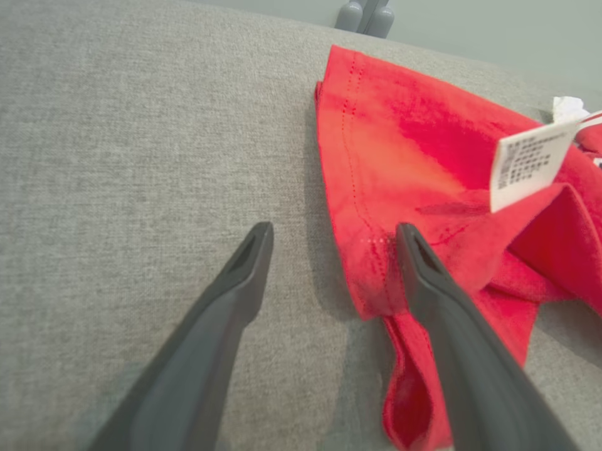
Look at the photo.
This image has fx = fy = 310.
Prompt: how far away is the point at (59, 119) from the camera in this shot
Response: About 126 mm.

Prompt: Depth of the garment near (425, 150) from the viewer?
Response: About 145 mm.

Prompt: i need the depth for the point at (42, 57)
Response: About 138 mm.

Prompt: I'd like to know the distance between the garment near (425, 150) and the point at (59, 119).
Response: About 159 mm.

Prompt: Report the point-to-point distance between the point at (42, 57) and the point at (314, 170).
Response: About 133 mm.

